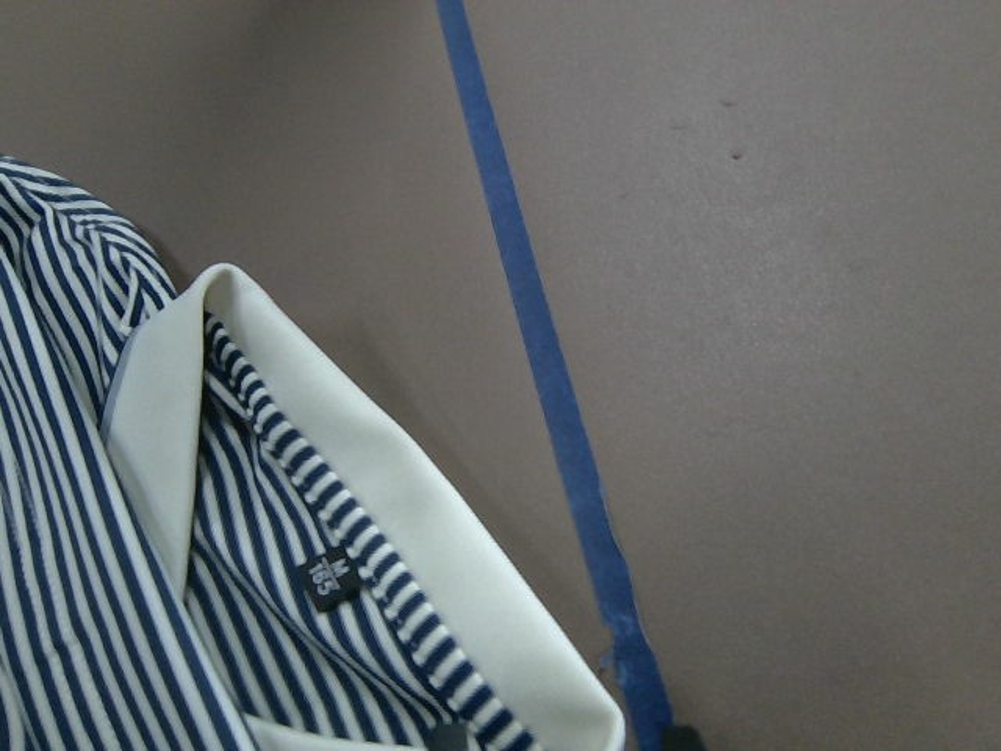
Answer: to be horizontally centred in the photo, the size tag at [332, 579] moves right.
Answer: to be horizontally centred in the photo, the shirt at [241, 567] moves right.
